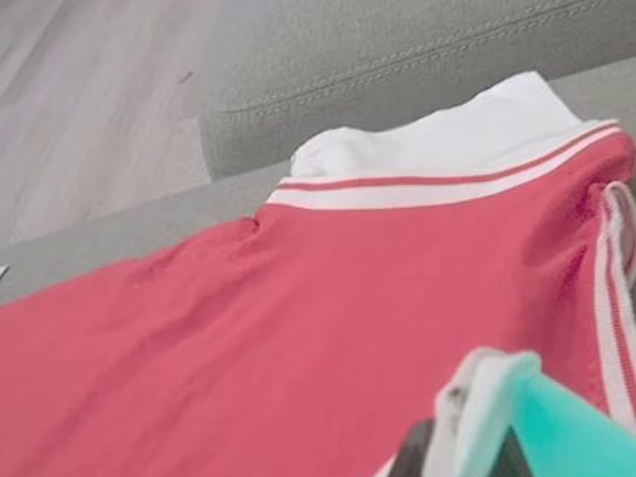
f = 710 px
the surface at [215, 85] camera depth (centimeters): 57
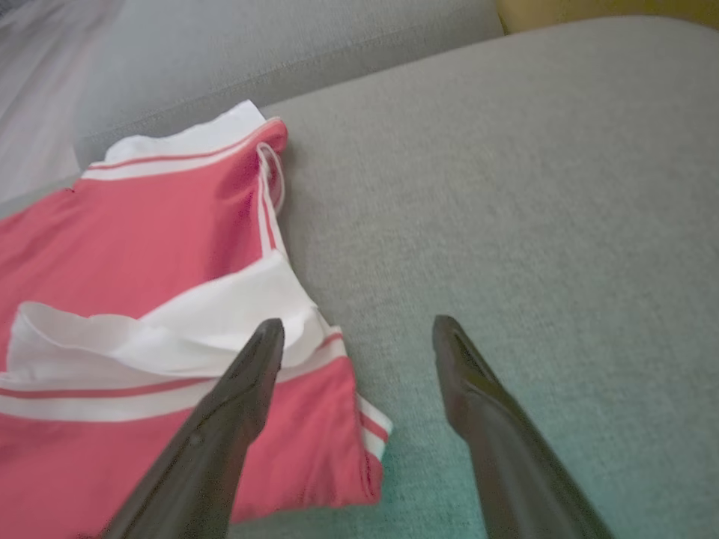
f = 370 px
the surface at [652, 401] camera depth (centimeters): 13
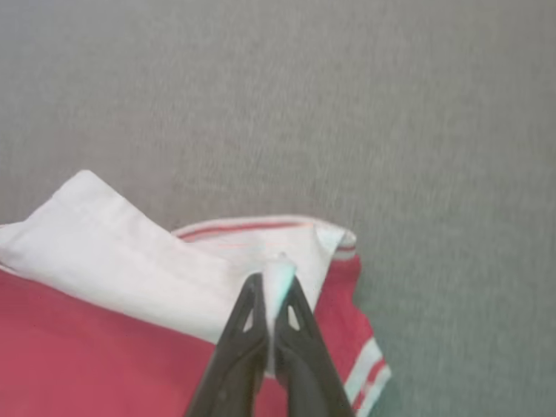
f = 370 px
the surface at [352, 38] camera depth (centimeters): 25
